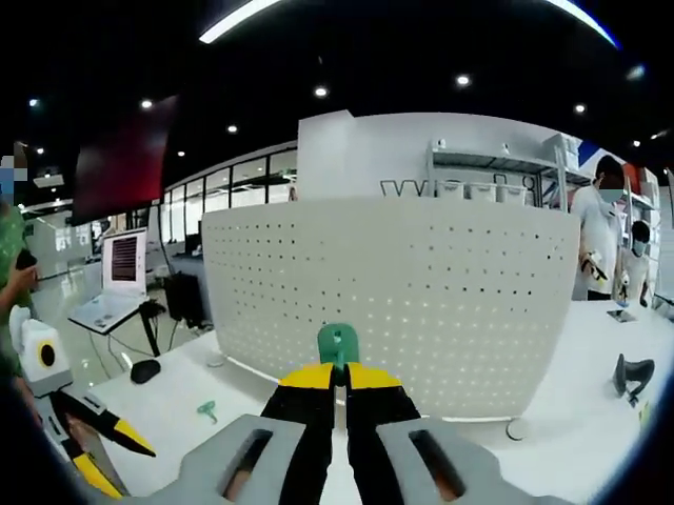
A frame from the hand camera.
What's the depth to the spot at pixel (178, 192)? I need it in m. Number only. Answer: 4.71
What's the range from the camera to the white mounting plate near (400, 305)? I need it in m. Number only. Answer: 0.30
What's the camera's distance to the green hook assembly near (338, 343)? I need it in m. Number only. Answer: 0.12
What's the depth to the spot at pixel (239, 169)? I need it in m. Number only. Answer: 4.02
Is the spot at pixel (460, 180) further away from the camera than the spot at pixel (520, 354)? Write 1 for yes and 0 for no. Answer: 1
